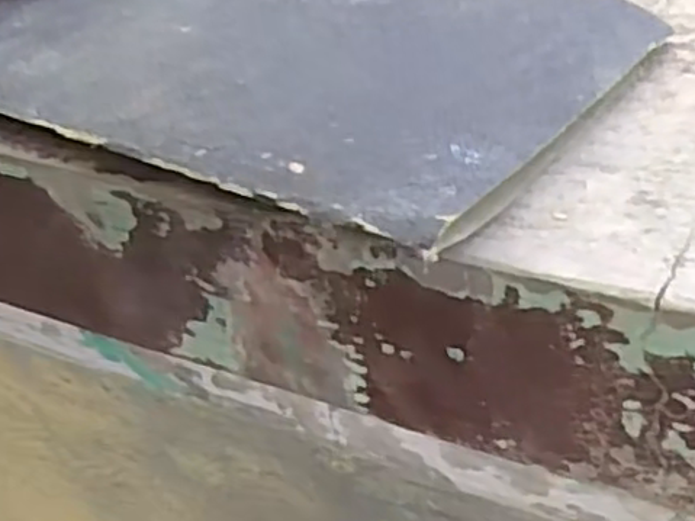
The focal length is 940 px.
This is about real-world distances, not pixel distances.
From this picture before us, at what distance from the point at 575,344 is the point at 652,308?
0.023 m

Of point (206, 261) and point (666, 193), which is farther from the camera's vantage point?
point (206, 261)

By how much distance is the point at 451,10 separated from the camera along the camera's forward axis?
0.300 meters

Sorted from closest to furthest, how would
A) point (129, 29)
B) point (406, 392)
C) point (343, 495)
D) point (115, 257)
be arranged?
1. point (406, 392)
2. point (115, 257)
3. point (129, 29)
4. point (343, 495)

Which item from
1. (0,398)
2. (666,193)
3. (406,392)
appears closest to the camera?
(666,193)

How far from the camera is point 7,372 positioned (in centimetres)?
47.7

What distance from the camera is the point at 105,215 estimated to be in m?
0.274

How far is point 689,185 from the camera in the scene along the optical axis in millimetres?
224

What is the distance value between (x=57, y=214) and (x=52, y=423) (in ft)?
0.749

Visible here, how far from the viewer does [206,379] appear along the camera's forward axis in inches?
12.13

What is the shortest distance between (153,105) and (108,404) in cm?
20.9

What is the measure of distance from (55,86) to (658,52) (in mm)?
182

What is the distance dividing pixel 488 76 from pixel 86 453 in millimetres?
311

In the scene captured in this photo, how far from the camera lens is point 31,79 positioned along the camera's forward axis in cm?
29.7

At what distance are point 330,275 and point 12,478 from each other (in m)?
0.378

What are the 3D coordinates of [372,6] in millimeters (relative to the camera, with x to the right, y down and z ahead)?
(8, -84, 311)

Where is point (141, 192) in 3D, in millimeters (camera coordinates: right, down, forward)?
(-55, -18, 259)

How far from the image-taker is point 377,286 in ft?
0.765

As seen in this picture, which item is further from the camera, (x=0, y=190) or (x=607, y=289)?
(x=0, y=190)

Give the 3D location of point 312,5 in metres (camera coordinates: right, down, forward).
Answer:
(-0.011, -0.085, 0.316)

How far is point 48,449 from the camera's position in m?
0.502

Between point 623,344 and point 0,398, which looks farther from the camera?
point 0,398

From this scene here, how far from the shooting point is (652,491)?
226mm
